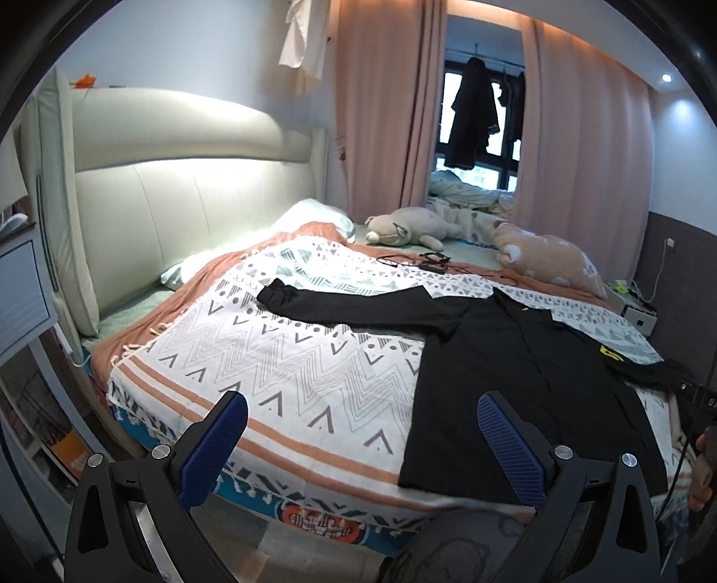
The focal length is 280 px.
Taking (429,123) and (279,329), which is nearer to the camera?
(279,329)

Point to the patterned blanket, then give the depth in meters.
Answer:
(269, 372), 0.419 meters

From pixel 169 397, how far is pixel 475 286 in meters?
0.92

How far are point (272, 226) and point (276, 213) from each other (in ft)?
0.28

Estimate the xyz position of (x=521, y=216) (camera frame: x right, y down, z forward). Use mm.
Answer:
(1058, -608, 1484)

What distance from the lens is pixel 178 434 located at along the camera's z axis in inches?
11.85

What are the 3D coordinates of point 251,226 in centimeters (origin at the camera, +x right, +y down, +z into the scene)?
(-43.9, -34.1, 102.2)

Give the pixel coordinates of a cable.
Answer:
(426, 260)

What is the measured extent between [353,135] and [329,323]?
1.46 m

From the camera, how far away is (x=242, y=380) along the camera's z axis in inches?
15.42

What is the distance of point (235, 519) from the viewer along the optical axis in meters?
0.51

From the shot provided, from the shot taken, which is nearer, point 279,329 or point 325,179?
point 279,329

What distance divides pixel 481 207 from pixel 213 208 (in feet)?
5.59

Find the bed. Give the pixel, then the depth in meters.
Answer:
[287, 359], 0.457 meters

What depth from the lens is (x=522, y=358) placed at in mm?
499

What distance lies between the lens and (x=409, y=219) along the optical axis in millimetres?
1319

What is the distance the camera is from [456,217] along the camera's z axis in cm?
165.1

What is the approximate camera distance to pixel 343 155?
1.59 metres

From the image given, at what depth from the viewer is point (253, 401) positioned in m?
0.35

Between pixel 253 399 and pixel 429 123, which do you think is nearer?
pixel 253 399
